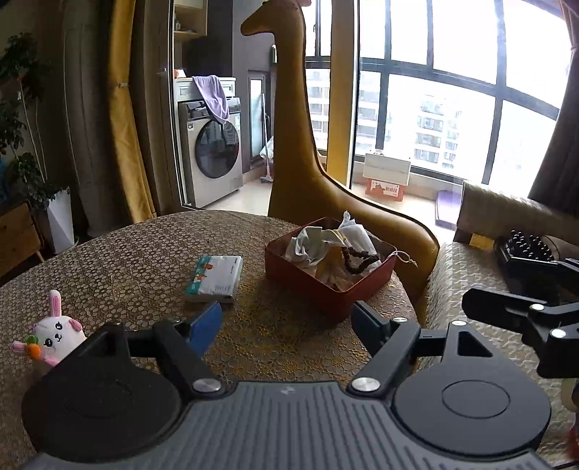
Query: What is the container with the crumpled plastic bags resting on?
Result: It is resting on the brown speckled tabletop.
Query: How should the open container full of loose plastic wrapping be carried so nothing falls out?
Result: Keep it upright and level
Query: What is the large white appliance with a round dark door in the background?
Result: A front-loading washing machine
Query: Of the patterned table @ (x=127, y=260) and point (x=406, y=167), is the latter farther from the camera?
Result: yes
